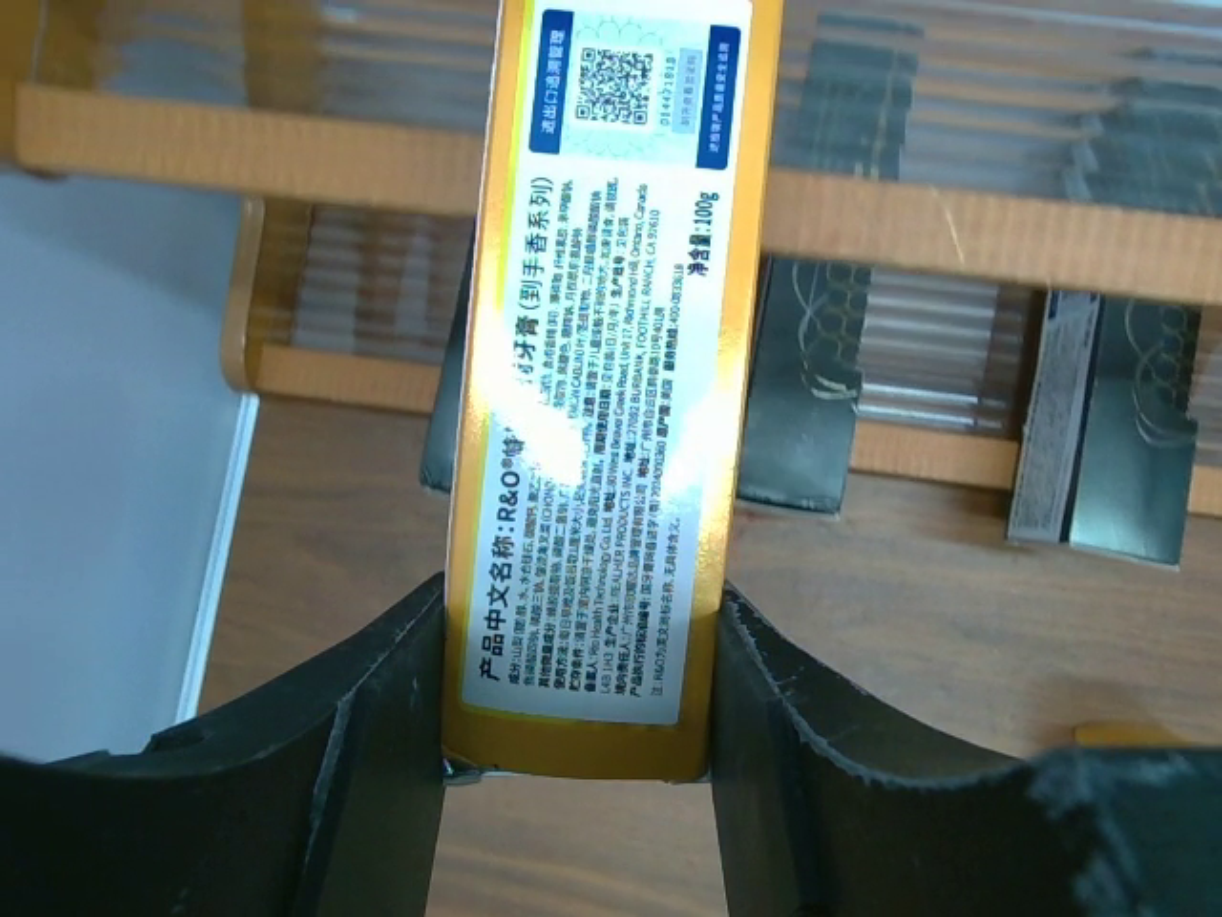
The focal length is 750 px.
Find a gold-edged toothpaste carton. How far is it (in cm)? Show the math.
Location: (631, 123)
Opposite edges: (467, 368), (743, 395)
Apparent size = √((743 - 467)² + (395 - 368)²) = 277 px
Actual size ≈ 4.4 cm
Distance = focal length × actual size / apparent size = 750 × 4.4 / 277 = 11.9 cm
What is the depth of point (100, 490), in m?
0.28
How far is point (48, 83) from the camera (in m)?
0.19
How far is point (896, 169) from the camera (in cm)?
18.5
